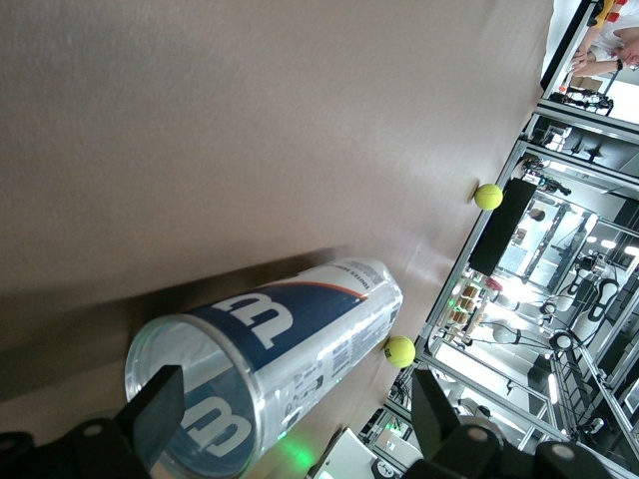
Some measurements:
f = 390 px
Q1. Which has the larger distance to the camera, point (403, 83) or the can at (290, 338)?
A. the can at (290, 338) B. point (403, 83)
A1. B

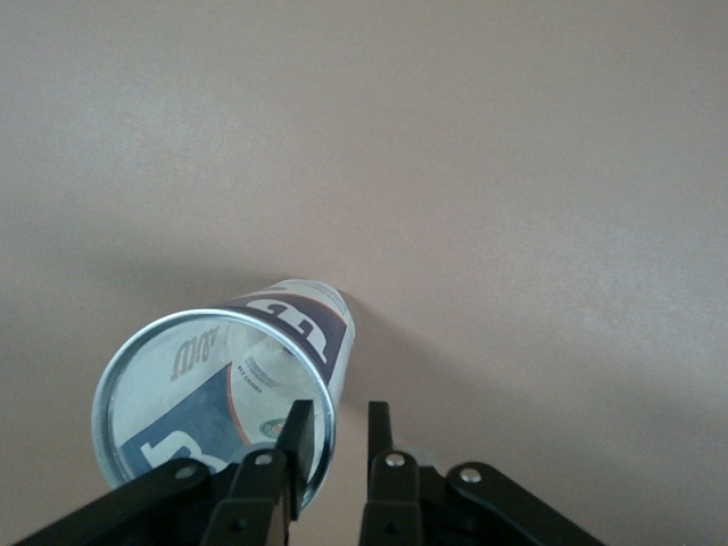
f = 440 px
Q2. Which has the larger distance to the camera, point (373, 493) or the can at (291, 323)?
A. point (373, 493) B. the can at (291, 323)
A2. B

